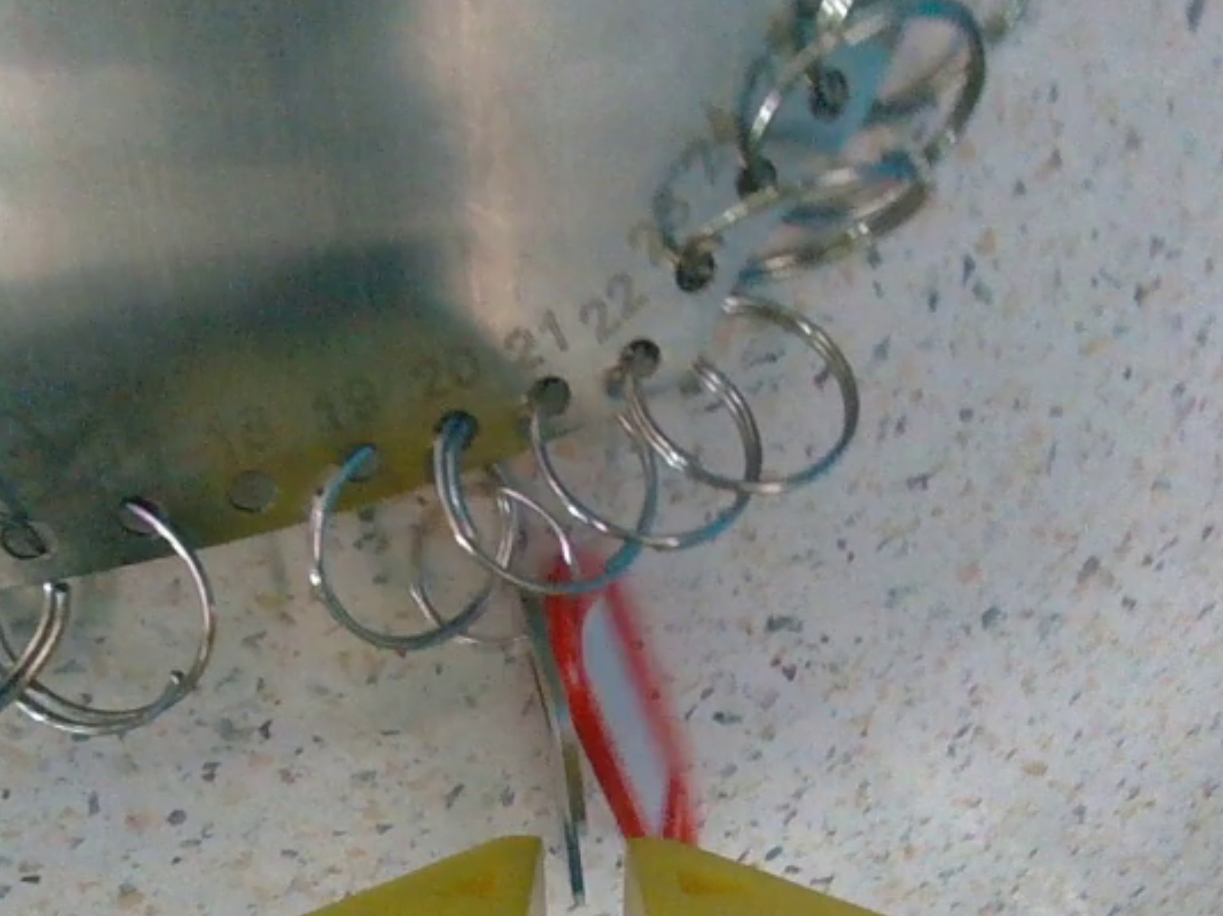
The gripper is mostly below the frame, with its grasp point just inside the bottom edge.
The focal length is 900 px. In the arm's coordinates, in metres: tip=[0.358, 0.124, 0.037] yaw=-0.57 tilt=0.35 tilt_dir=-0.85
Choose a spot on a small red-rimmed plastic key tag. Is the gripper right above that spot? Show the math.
Small red-rimmed plastic key tag: pixel (639, 749)
Going straight down, the gripper lands at: (516, 720)
Offset right in the picture ~ 0.017 m
Offset up in the picture ~ -0.009 m
Picture right, in the arm's axes = (cos(yaw), sin(yaw)) = (cos(-0.57), sin(-0.57)) = (0.842, -0.540)
Picture up, in the arm's axes = (-sin(yaw), cos(yaw)) = (0.540, 0.842)
Move = offset right * picture right + offset up * picture up = 0.017 * (0.842, -0.540) + (-0.009) * (0.540, 0.842) = (0.009, -0.017) m
Target = tip + move = (0.358, 0.124) + (0.009, -0.017) = (0.367, 0.107) m
Length of the move = sqrt(0.009**2 + (-0.017)**2) = 0.019 m
Lined up (within 0.02 m)? 0.019 < 0.02, so yes
